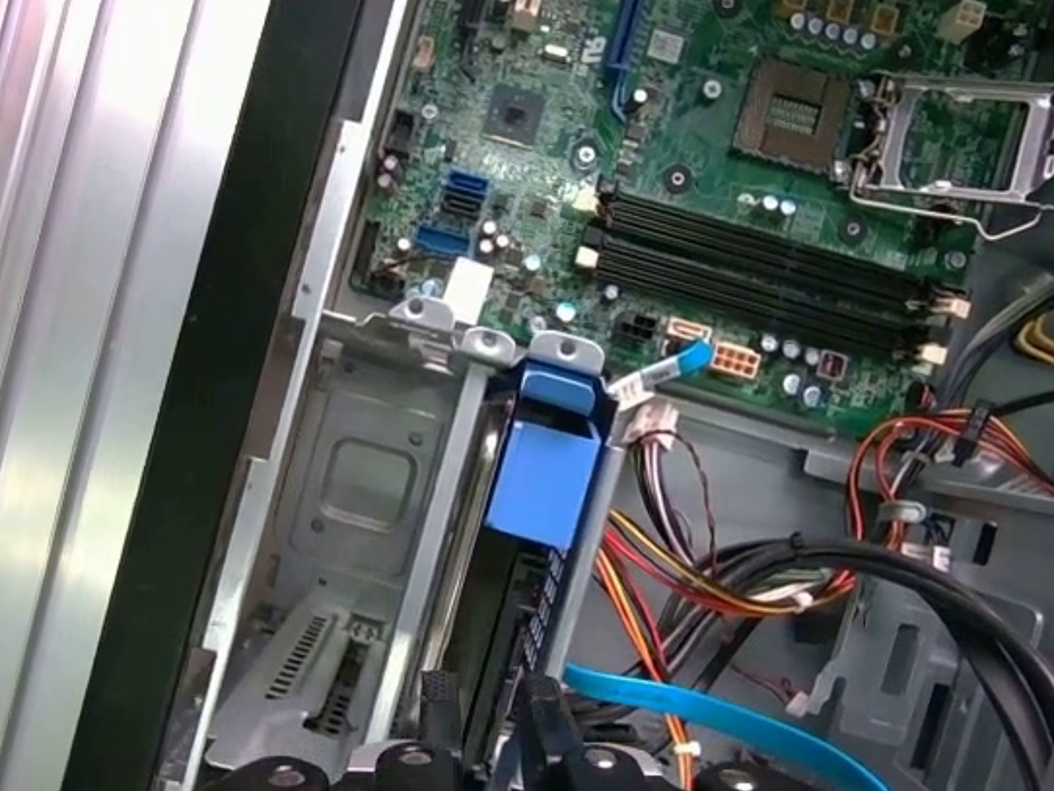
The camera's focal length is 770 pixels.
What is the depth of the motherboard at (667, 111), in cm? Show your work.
True span ≈ 23.3 cm
Opposite edges: (415, 39), (991, 204)
Apparent span = √((991 − 415)² + (204 − 39)²) = 599 px
Distance = focal length × true span ÷ apparent span = 770 × 23.3 ÷ 599 = 30.0 cm
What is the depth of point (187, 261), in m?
0.338
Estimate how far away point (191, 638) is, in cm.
16.6
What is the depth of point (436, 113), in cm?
31.2
